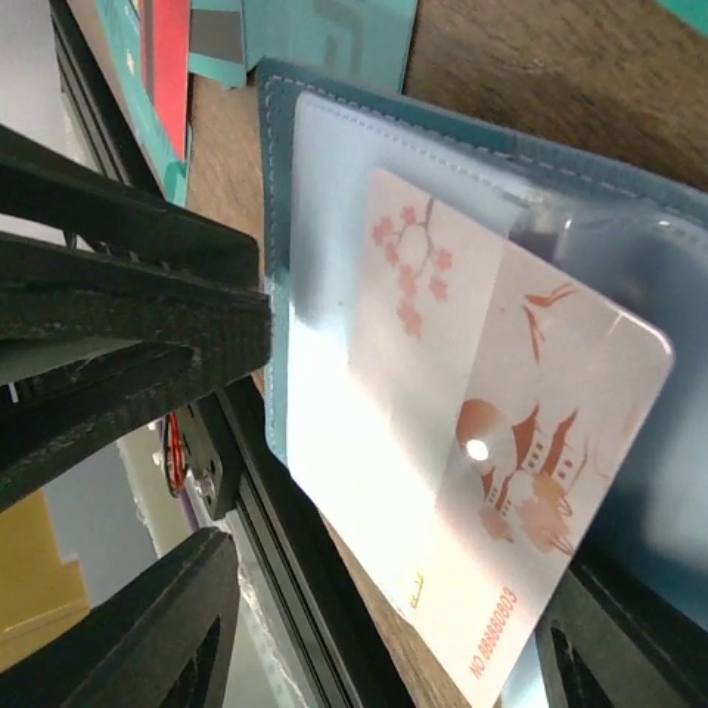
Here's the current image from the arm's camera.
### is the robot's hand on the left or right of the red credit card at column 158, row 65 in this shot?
right

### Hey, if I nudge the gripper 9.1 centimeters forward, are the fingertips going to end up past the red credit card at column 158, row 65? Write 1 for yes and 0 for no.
0

